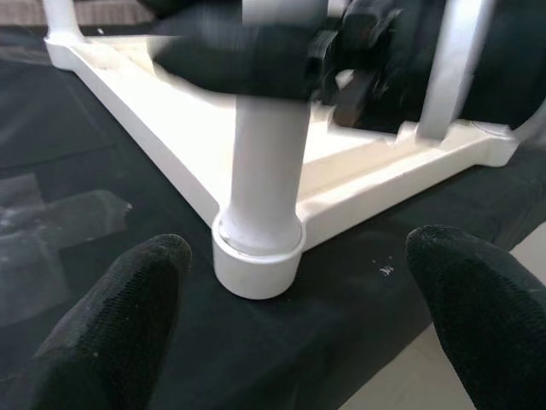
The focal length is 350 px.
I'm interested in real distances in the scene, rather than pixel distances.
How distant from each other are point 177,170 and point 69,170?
0.108m

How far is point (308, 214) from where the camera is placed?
0.231 metres

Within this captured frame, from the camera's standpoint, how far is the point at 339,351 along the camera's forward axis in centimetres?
20.5

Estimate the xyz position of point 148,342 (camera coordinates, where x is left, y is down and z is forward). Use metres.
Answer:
(0.026, 0.028, 0.072)

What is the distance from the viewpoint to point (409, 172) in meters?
0.296

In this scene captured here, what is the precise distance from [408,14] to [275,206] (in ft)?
0.348

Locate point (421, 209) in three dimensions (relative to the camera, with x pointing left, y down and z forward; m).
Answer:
(-0.133, 0.003, 0.312)

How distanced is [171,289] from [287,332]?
0.426ft

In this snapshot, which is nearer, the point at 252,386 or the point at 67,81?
the point at 252,386

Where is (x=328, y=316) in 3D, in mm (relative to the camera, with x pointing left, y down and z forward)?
(-33, 67, 212)

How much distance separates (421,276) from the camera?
0.094m

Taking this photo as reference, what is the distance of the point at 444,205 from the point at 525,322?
286mm

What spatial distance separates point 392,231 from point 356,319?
0.302 ft

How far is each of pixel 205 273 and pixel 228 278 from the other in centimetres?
2.6

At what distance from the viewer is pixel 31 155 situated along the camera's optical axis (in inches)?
12.68

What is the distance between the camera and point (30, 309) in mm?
200

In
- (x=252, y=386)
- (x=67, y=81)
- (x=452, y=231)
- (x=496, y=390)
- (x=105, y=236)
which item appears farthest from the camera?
(x=67, y=81)

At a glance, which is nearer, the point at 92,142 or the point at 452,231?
the point at 452,231

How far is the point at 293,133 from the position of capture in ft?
0.529

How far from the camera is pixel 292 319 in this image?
20.7 centimetres

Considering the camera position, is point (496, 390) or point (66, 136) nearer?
point (496, 390)

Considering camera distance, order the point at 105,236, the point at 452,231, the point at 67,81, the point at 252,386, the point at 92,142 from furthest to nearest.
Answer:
the point at 67,81
the point at 92,142
the point at 105,236
the point at 252,386
the point at 452,231

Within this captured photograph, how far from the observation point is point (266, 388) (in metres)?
0.180
